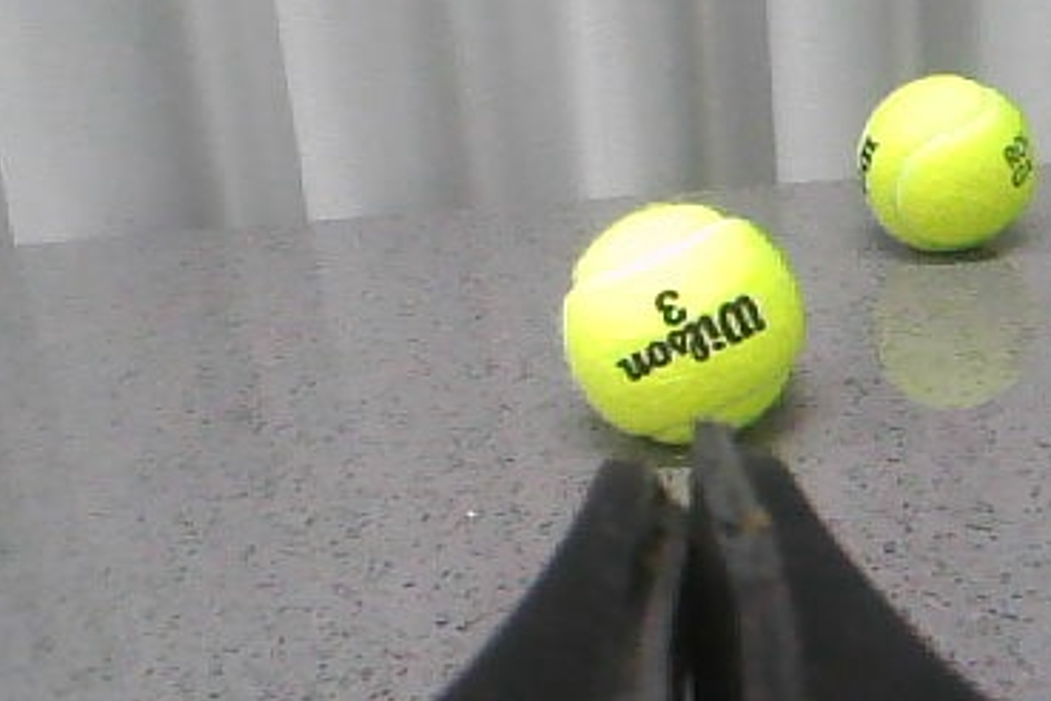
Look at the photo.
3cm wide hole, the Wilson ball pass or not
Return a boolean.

False

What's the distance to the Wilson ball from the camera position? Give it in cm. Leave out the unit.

36.9

